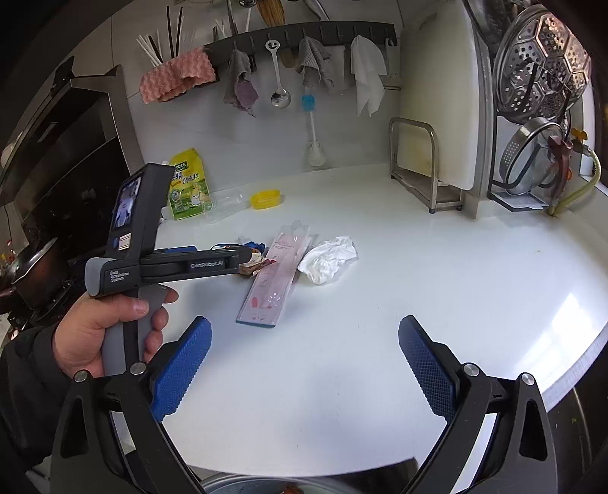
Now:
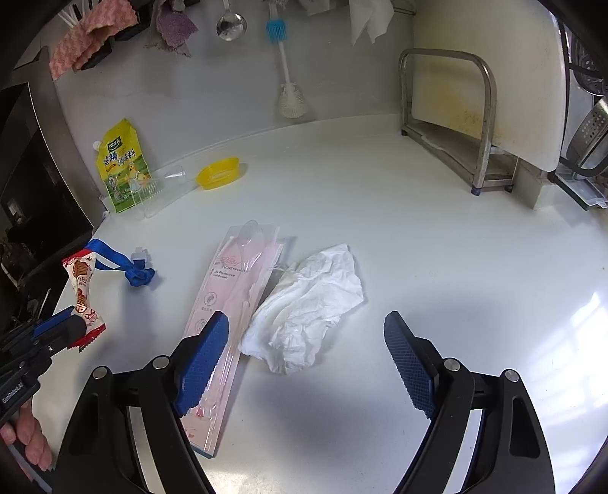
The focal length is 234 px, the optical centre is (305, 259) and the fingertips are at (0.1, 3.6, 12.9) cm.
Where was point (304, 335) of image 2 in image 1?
[328, 264]
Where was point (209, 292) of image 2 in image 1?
[273, 254]
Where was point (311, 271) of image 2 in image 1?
[331, 243]
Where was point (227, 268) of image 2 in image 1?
[282, 245]
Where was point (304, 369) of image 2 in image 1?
[329, 281]
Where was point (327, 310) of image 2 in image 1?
[339, 256]
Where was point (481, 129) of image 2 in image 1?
[431, 171]
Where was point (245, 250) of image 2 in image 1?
[293, 237]
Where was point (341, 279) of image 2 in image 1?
[346, 247]
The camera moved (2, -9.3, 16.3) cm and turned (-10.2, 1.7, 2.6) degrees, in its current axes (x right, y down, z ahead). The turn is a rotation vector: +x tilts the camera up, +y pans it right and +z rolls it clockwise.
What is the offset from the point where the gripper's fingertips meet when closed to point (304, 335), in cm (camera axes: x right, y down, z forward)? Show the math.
Match in image 1: (328, 264)
Lens distortion: small
With the camera's turn undone = (328, 264) rotated by (10.2, -1.7, -2.6) degrees = (320, 221)
Parallax in y = 221 - 335 = -114 px
Pixels from centre = 221 - 259 = -38 px
Depth = (focal length * move down - pixels from centre * move ahead) / parallax = (234 * (-9.3) - (-38) * 16.3) / (-114) = (-2176.2 - (-619.4)) / (-114) = -1556.8 / (-114) = 13.7 cm
Right of the camera ~ -0.1 cm
Down from the camera ~ 4.6 cm
From the fingertips = (right, down, depth) - fingertips = (-0.1, 4.6, 13.7) - (0.1, 3.6, 12.9) = (-0.2, 1.0, 0.8) cm
Between the fingers? maybe
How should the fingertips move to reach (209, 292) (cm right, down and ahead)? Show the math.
Match in image 1: (273, 254)
Lens distortion: small
With the camera's turn undone = (273, 254) rotated by (10.2, -1.7, -2.6) degrees = (264, 213)
Parallax in y = 213 - 292 = -79 px
Pixels from centre = 213 - 259 = -46 px
Depth = (focal length * move down - pixels from centre * move ahead) / parallax = (234 * (-9.3) - (-46) * 16.3) / (-79) = (-2176.2 - (-749.8)) / (-79) = -1426.4 / (-79) = 18.1 cm
Right of the camera ~ -8.0 cm
Down from the camera ~ 2.7 cm
From the fingertips = (right, down, depth) - fingertips = (-8.0, 2.7, 18.1) - (0.1, 3.6, 12.9) = (-8.1, -0.9, 5.2) cm
Between the fingers? no
